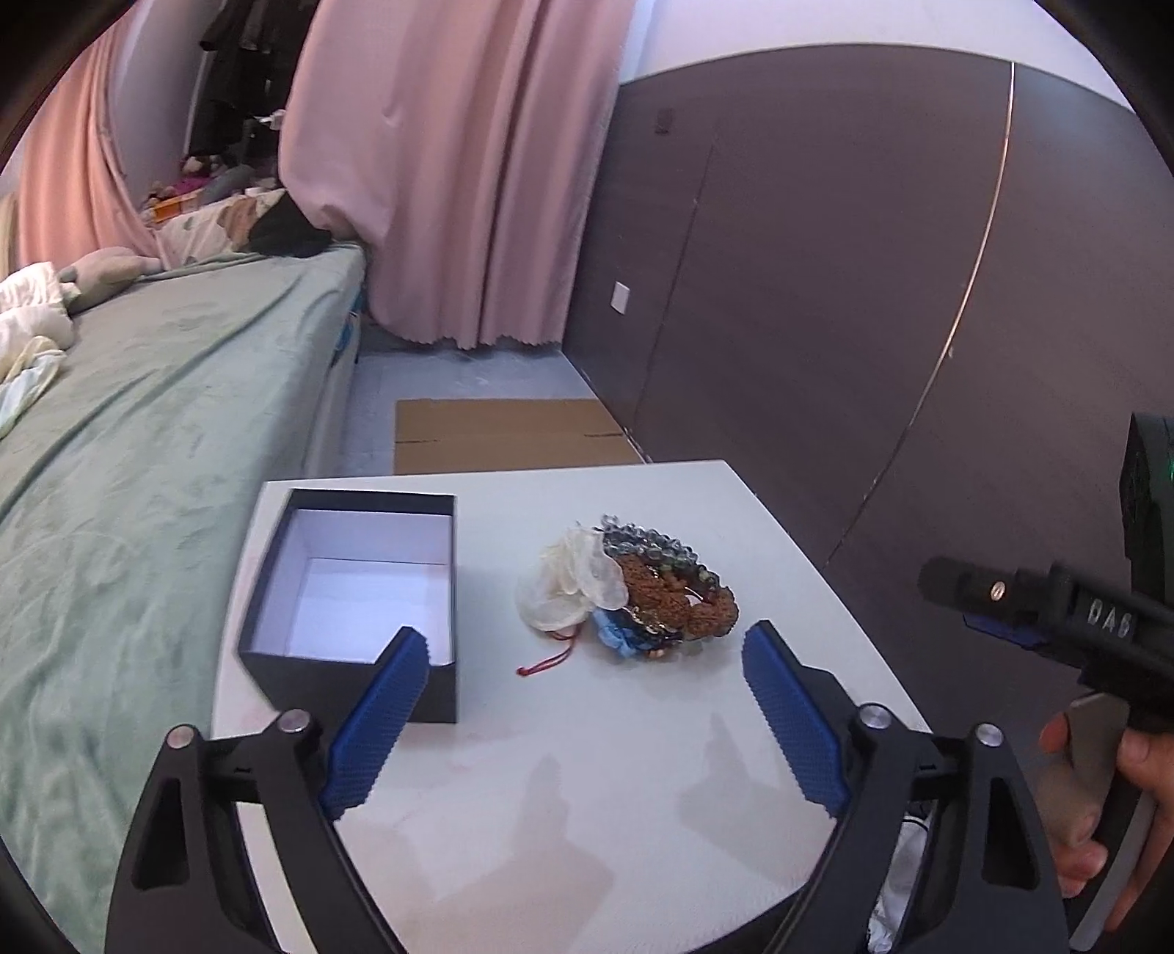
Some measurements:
The true width of the white pouch is 6.6 cm.
Of the white table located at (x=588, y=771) and the open black box, the more distant from the viewpoint is the open black box.
Of the dark wall panel and the white pouch, the camera is farther from the dark wall panel.
